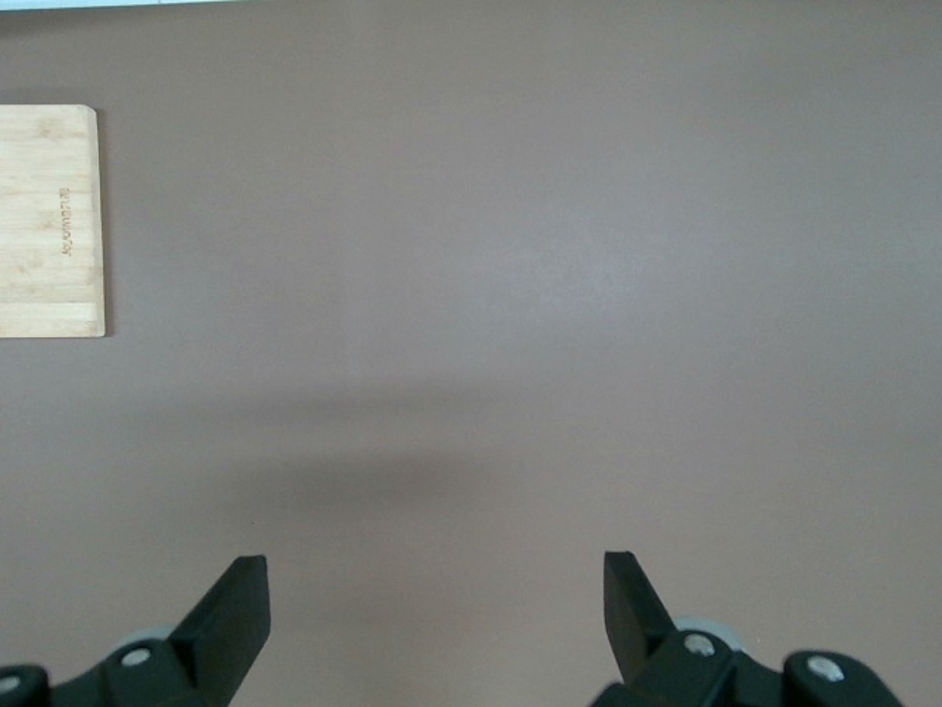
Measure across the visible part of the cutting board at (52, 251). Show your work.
Real size ≈ 23.7 cm
Endpoints: (52, 106), (52, 336)
Size in the image = 336 - 106 = 230 px
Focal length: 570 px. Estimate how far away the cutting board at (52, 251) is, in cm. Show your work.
Depth = focal length · real size / size in the image = 570 · 23.7 / 230 = 58.7 cm
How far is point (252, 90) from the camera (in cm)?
59.0
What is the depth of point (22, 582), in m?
0.624
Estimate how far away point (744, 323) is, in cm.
59.4
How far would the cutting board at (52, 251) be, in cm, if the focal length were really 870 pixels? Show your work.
Depth = focal length · real size / size in the image = 870 · 23.7 / 230 = 89.6 cm
